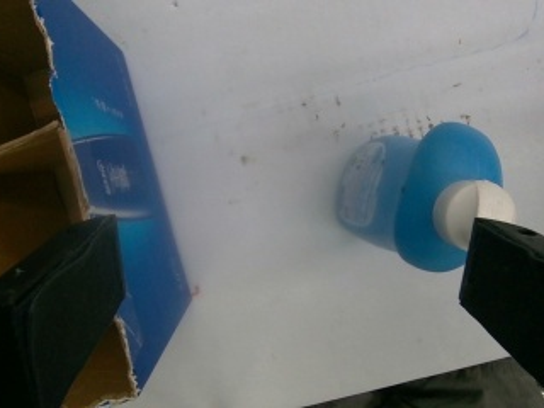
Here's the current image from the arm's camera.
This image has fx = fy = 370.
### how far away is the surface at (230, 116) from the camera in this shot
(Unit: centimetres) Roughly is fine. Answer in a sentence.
The z-distance from the camera to the surface at (230, 116) is 35 centimetres.

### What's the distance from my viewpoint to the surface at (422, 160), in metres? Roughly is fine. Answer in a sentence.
In this image, the depth of the surface at (422, 160) is roughly 0.20 metres.

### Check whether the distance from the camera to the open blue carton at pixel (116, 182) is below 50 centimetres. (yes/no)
Yes.

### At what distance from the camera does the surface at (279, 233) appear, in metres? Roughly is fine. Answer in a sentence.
Along the camera's viewing axis, the surface at (279, 233) is 0.36 metres out.

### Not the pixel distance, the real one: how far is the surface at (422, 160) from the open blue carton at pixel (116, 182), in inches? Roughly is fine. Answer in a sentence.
Taking depth into account, the surface at (422, 160) and the open blue carton at pixel (116, 182) are 7 inches apart.

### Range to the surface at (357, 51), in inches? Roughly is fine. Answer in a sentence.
The range from the camera to the surface at (357, 51) is 14 inches.

